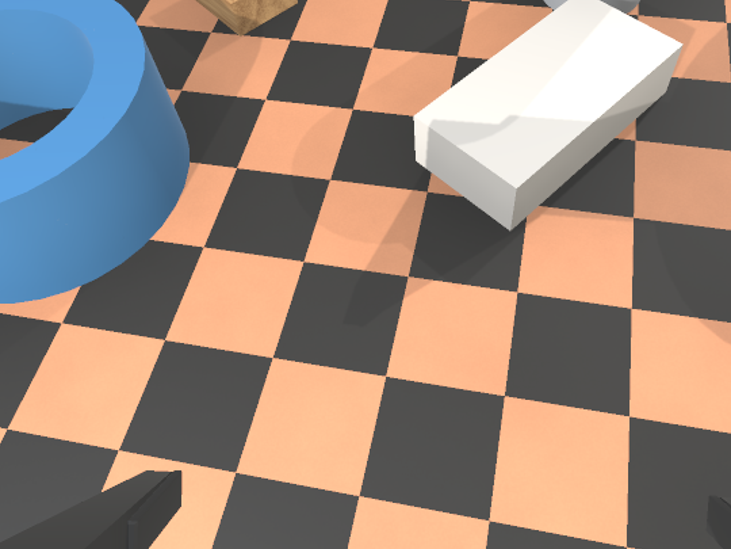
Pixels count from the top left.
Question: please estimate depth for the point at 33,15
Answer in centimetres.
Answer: 25.2 centimetres

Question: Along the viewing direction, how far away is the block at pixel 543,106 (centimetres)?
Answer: 23.7 centimetres

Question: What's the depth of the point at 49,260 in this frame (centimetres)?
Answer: 22.8 centimetres

